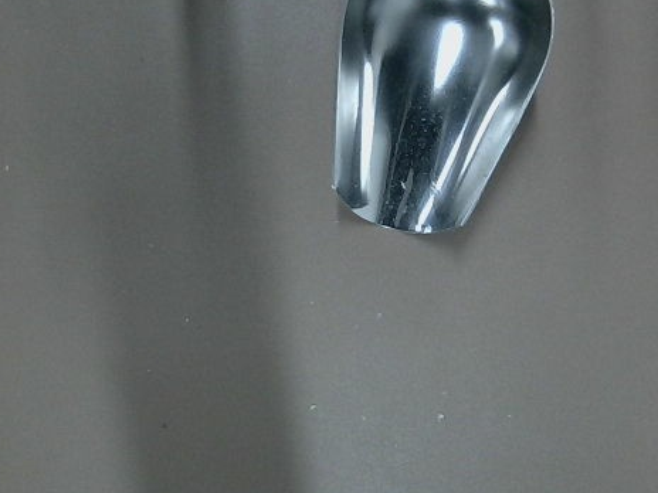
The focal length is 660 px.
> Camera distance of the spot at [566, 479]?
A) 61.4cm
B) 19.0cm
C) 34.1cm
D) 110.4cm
C
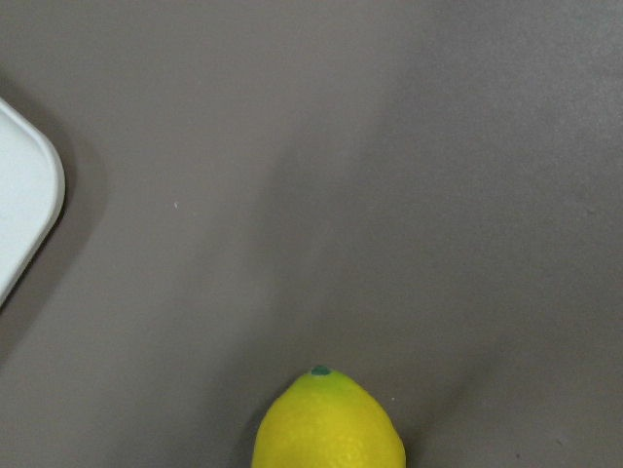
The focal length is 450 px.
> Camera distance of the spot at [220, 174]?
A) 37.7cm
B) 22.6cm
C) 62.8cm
B
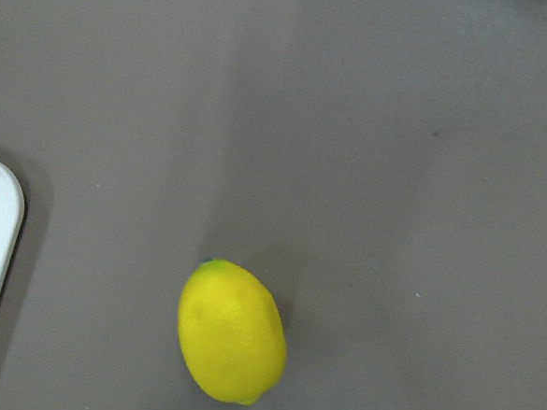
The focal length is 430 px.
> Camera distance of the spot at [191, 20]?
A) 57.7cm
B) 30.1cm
B
